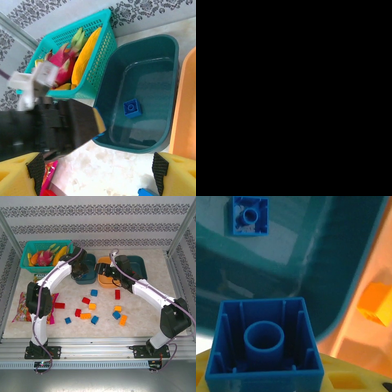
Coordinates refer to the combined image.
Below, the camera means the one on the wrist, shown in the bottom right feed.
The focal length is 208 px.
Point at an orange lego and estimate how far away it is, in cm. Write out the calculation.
Pixel: (380, 303)
Edges: (370, 320), (391, 285)
Apparent size = √((391 − 370)² + (320 − 285)²) = 41 px
Real size ≈ 5.0 cm
Distance = focal length × real size / apparent size = 208 × 5.0 / 41 = 25.4 cm
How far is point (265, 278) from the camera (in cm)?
21.3
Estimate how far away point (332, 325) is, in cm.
17.4
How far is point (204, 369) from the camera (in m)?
0.071
